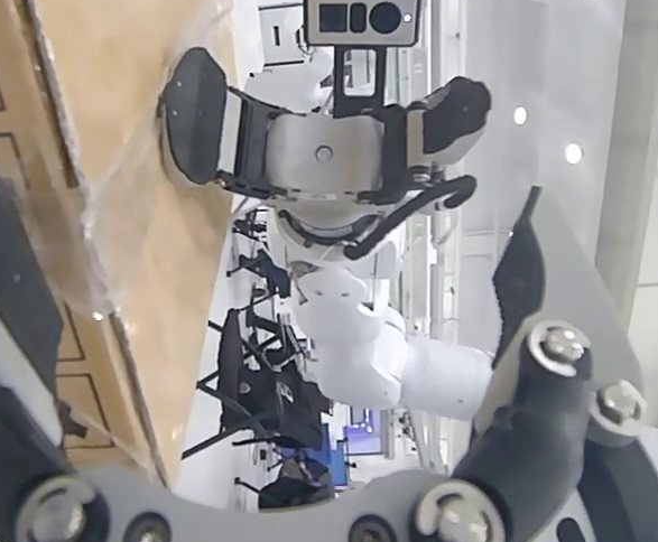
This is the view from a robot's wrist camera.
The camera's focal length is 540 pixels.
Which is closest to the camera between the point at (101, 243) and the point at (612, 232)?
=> the point at (101, 243)
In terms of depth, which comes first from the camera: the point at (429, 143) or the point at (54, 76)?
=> the point at (54, 76)
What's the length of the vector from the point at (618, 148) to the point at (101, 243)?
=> 6.093 m
